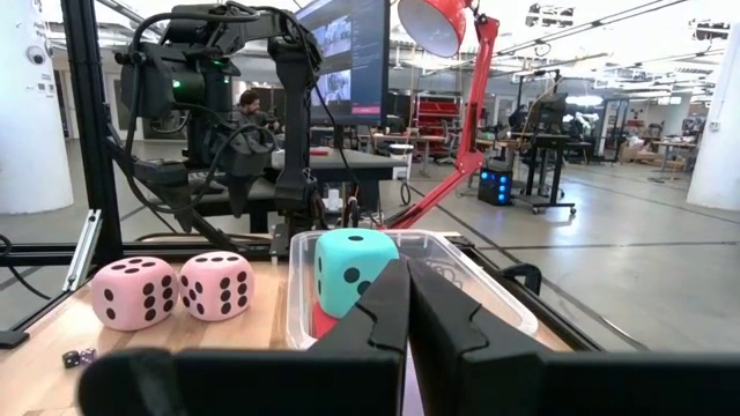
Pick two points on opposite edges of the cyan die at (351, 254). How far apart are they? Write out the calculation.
Physical span ≈ 9.4 cm
Edge pixels: (316, 293), (374, 230)
Span in the image = √((374 - 316)² + (293 - 230)²) = 86 px
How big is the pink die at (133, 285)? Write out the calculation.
Physical span ≈ 9.7 cm
Edge pixels: (131, 258), (138, 328)
Span in the image = √((138 - 131)² + (328 - 258)²) = 70 px
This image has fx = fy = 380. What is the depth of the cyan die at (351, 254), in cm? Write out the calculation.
Depth = focal length × physical span / span in the image = 380 × 9.4 / 86 = 41.5 cm
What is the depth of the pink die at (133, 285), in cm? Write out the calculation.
Depth = focal length × physical span / span in the image = 380 × 9.7 / 70 = 52.7 cm
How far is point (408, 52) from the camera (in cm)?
558.4
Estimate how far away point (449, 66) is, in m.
5.605
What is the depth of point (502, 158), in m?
5.111
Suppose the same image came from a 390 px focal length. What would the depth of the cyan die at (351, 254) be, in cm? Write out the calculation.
Depth = focal length × physical span / span in the image = 390 × 9.4 / 86 = 42.6 cm
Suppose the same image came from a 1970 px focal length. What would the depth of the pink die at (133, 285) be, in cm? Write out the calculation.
Depth = focal length × physical span / span in the image = 1970 × 9.7 / 70 = 273.0 cm
